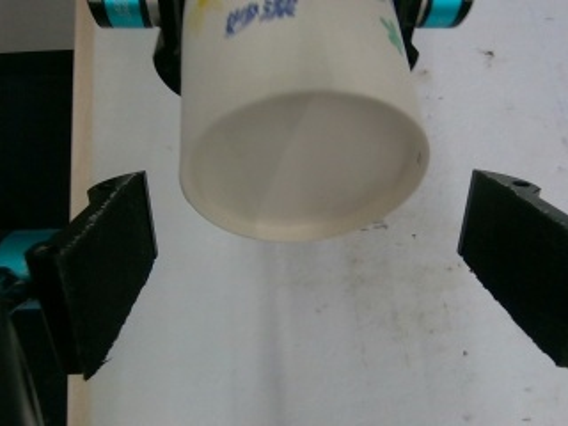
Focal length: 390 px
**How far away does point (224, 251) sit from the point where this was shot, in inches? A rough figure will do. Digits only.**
8

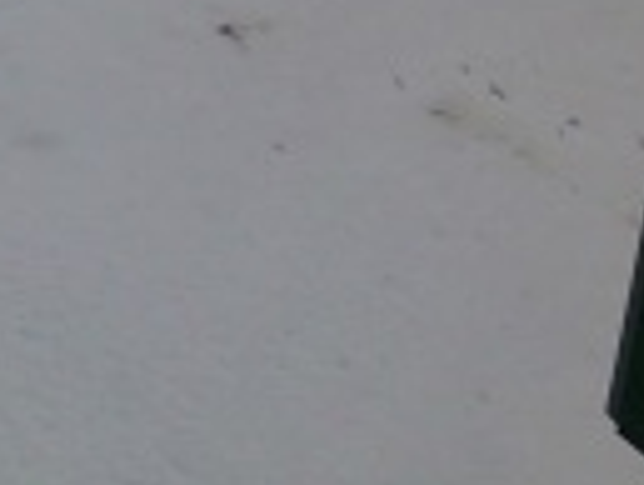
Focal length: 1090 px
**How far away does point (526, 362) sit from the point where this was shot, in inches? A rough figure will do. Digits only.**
7

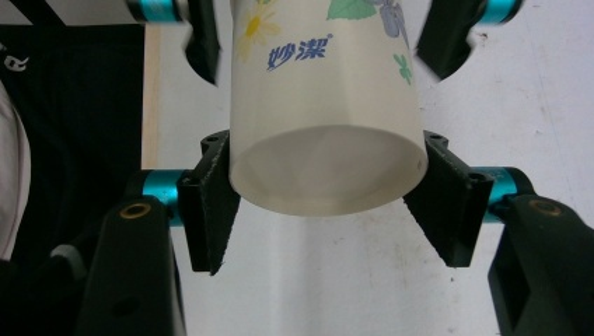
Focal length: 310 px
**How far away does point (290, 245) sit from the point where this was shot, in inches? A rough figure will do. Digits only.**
8

